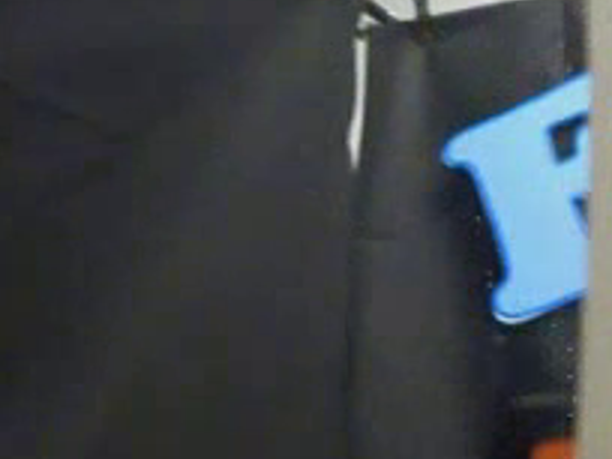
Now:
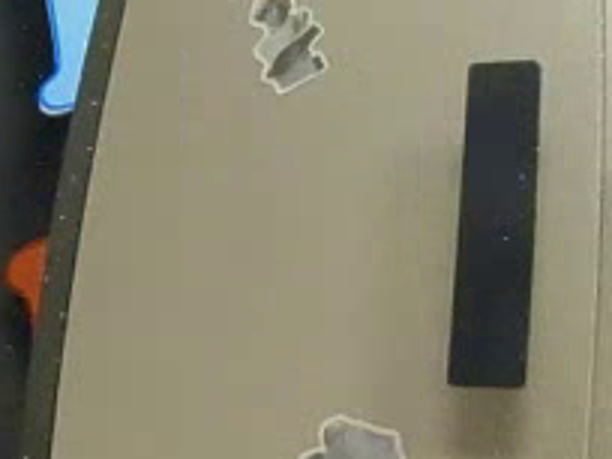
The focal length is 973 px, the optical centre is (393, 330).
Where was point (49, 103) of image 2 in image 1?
[510, 305]
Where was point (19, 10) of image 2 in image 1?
[452, 207]
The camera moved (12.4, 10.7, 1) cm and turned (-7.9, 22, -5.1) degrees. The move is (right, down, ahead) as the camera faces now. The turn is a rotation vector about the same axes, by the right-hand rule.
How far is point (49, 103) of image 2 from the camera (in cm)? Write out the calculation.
Match in image 1: (510, 305)
Lens distortion: too large to triangulate
Depth ≈ 111.6 cm
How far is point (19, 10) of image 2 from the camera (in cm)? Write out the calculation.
Match in image 1: (452, 207)
Lens distortion: too large to triangulate
Depth ≈ 112.3 cm
